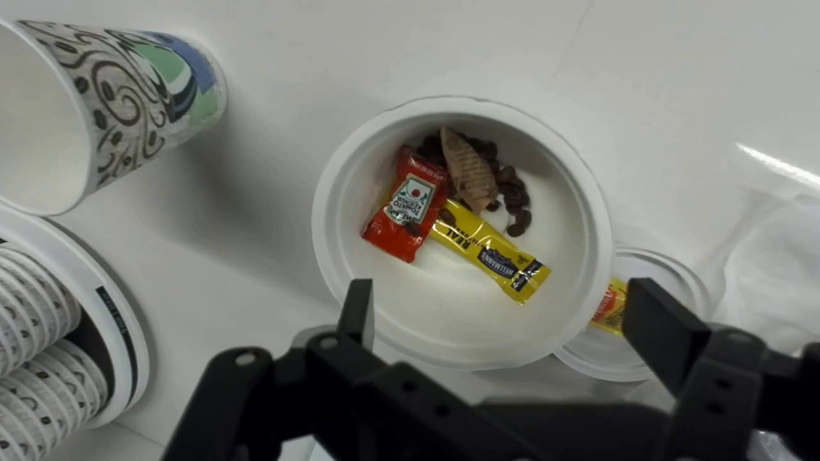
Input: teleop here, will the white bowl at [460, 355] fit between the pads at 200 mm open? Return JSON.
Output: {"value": true}
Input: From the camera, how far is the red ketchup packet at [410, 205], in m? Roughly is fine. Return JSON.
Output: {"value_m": 0.26}
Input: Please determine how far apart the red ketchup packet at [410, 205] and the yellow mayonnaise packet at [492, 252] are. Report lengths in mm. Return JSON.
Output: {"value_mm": 52}
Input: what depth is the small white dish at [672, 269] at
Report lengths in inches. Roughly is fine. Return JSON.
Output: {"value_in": 10}
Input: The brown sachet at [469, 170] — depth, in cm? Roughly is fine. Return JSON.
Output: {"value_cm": 24}
